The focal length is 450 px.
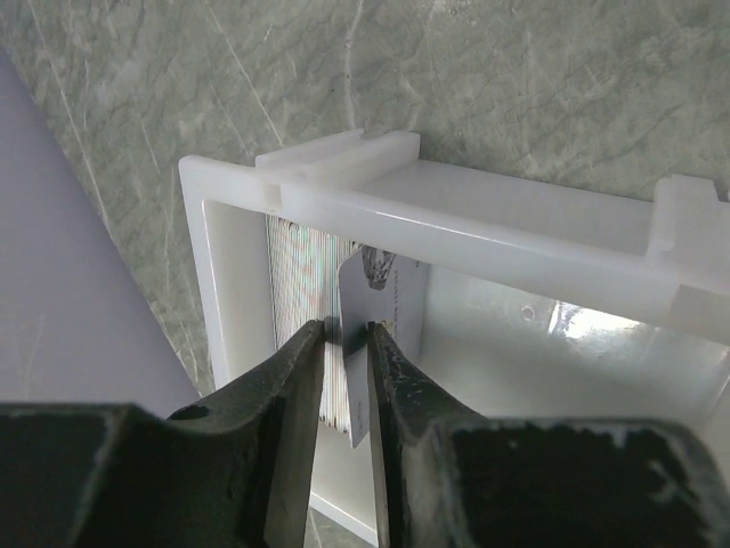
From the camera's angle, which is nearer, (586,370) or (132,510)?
(132,510)

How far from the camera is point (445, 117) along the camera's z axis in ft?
0.521

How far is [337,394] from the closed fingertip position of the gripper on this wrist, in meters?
0.026

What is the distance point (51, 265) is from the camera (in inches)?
12.23

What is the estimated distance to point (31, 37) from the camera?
0.275 meters

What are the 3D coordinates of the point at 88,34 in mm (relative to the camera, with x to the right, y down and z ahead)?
(-153, -134, 245)

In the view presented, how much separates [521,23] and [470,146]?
40 millimetres

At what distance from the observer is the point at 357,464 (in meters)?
0.165

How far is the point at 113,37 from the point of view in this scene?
23.5cm

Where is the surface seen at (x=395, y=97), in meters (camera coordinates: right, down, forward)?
(0.012, -0.067, 0.166)

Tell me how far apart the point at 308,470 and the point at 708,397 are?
0.444 ft

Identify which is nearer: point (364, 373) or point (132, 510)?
point (132, 510)

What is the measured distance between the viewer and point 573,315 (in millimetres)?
162

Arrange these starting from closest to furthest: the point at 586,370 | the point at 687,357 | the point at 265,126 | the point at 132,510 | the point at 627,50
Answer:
1. the point at 132,510
2. the point at 627,50
3. the point at 687,357
4. the point at 586,370
5. the point at 265,126

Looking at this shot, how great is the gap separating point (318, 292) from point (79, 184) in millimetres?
274

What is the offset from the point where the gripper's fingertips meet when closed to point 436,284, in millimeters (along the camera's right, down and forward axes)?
(29, -15, 38)

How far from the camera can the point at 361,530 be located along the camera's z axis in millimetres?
151

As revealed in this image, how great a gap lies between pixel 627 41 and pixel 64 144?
33.5 centimetres

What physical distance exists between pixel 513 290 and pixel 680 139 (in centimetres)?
7.1

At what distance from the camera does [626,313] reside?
0.077 m

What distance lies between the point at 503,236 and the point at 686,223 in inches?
1.76

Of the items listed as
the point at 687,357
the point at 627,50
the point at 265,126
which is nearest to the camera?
the point at 627,50

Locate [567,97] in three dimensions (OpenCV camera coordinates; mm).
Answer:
(63, -55, 136)

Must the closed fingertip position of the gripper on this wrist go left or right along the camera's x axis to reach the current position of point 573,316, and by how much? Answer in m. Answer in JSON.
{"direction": "right", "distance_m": 0.075}

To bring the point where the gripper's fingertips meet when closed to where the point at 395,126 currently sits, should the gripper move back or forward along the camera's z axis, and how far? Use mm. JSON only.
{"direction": "forward", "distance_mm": 21}

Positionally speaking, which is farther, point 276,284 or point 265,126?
point 265,126

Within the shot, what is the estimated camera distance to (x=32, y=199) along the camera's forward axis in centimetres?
31.0
